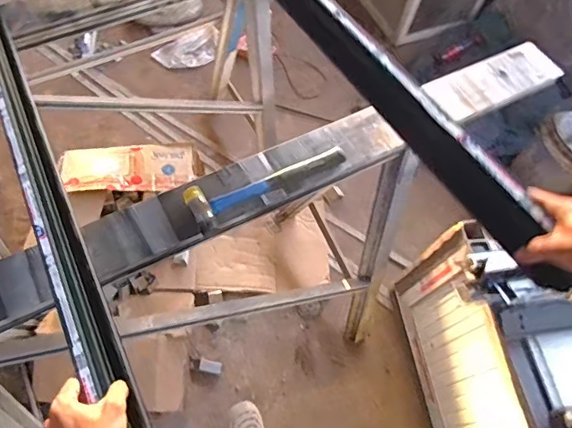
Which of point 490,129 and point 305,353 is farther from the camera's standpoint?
point 490,129

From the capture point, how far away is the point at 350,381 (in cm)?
152.2

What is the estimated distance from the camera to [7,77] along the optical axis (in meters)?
0.806

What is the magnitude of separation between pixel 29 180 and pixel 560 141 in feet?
4.845

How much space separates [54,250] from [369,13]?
192.2 cm

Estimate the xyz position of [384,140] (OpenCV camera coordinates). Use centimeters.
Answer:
(17.8, -14.1, 94.8)

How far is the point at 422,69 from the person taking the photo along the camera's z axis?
7.038ft

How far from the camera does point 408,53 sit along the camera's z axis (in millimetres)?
2138

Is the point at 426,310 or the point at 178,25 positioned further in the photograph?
the point at 178,25

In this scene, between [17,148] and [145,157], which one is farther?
[145,157]

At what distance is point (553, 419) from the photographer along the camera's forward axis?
105.8 centimetres

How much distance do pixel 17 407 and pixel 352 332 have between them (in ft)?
3.042

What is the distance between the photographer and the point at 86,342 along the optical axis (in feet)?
1.960

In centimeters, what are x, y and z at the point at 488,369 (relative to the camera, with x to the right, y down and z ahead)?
(44.5, 34.6, 120.8)

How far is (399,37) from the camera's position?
211.5 cm

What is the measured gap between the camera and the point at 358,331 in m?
1.568

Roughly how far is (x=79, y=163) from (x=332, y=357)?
97.2 centimetres

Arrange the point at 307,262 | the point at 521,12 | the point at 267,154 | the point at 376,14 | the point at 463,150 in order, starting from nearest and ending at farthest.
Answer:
the point at 463,150, the point at 267,154, the point at 307,262, the point at 521,12, the point at 376,14

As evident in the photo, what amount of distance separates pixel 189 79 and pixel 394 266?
108.6 cm

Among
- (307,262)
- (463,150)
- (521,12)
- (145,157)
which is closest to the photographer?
(463,150)

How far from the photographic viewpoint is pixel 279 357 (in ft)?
4.995

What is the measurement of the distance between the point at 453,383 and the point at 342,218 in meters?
0.637

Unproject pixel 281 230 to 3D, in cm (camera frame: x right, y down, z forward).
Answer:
(-2.6, 5.2, 171.9)
